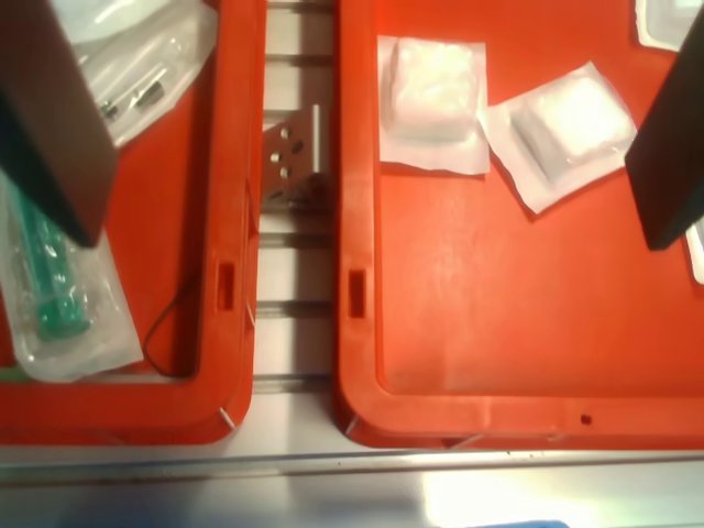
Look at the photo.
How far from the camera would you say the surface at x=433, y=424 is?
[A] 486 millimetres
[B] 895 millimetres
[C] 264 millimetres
[C]
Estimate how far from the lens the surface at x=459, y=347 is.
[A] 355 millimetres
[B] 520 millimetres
[A]
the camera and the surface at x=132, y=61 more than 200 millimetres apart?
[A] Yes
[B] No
[A]
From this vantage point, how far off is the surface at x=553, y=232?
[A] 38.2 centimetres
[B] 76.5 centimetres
[A]
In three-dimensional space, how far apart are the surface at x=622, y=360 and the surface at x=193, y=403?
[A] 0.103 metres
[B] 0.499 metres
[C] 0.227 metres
[C]
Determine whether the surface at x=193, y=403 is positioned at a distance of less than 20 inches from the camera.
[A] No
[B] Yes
[B]
